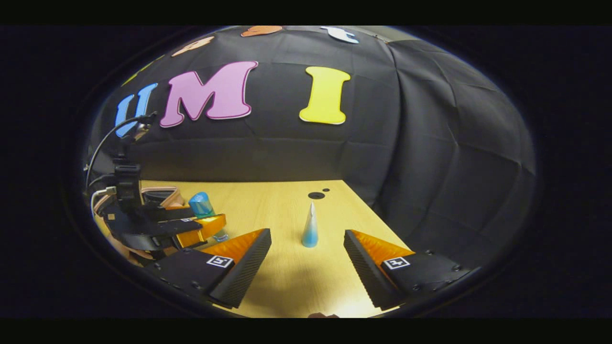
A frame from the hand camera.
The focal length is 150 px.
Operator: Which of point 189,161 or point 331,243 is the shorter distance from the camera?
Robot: Point 331,243
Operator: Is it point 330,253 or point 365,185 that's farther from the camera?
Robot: Point 365,185
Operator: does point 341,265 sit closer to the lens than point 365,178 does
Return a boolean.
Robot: True
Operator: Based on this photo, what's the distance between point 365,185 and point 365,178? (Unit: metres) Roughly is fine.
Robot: 0.04 m
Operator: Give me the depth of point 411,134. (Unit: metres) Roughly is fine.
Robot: 0.47 m
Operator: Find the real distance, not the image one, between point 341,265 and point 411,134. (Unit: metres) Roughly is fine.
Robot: 0.63 m
